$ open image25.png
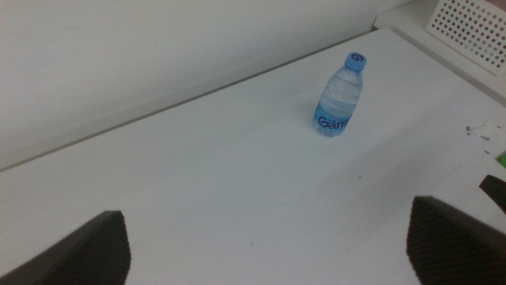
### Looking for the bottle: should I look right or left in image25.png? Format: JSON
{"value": "right"}

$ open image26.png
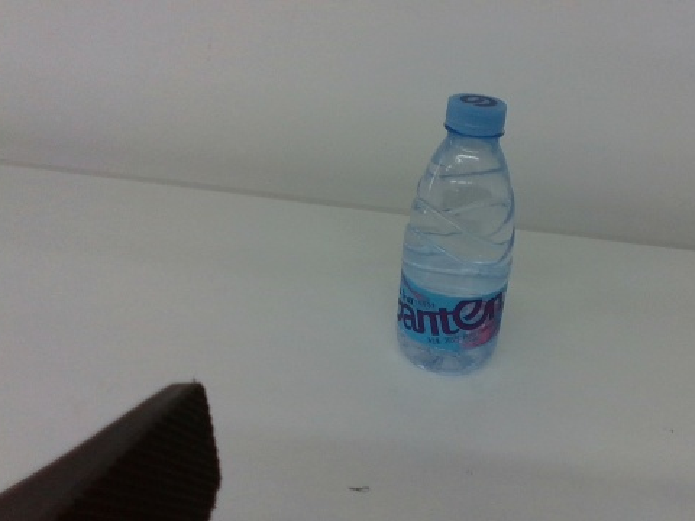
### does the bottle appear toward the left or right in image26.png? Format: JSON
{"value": "right"}

